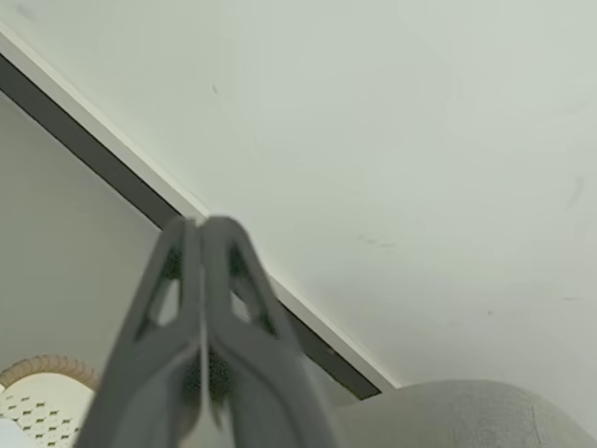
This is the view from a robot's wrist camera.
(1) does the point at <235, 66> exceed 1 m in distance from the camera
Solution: No
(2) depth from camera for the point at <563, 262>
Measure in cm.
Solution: 88.4 cm
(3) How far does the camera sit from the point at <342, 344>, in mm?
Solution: 1002 mm
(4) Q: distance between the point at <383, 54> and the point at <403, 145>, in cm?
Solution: 11.7 cm
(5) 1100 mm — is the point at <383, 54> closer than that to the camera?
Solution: Yes
